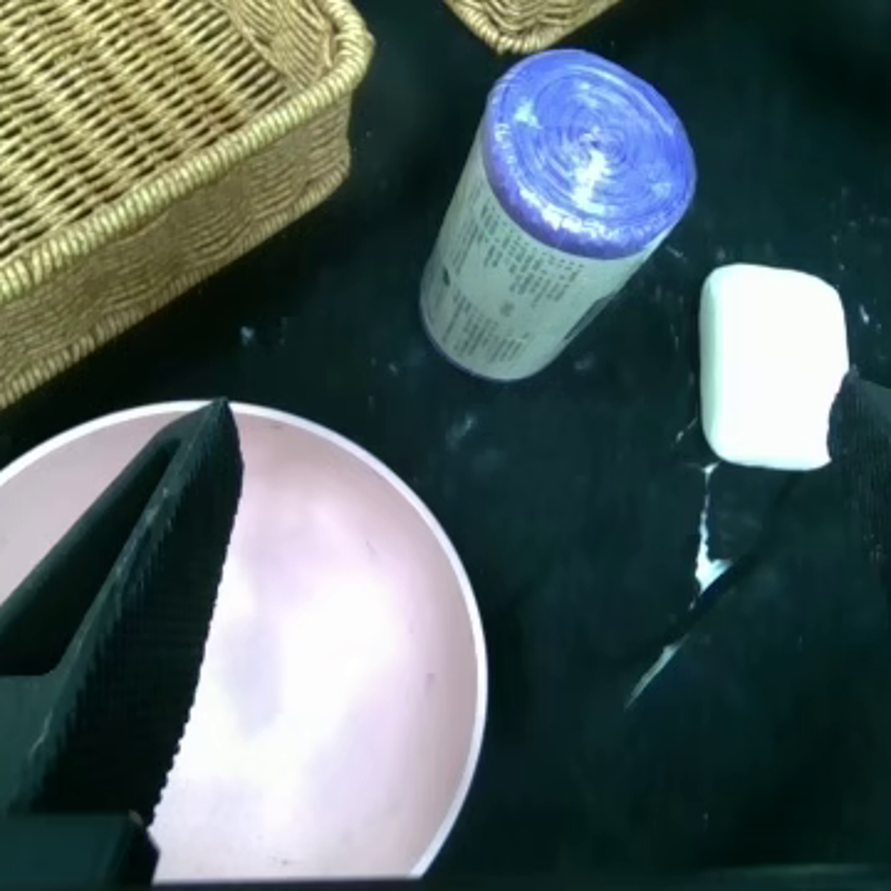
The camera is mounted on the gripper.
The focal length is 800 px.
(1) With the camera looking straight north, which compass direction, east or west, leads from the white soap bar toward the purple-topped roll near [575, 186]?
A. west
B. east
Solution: A.
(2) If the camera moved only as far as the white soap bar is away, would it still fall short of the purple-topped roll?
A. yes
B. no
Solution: B.
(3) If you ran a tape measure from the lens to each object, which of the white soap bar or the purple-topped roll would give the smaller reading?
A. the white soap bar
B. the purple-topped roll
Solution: B.
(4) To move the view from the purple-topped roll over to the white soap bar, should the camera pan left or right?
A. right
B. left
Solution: A.
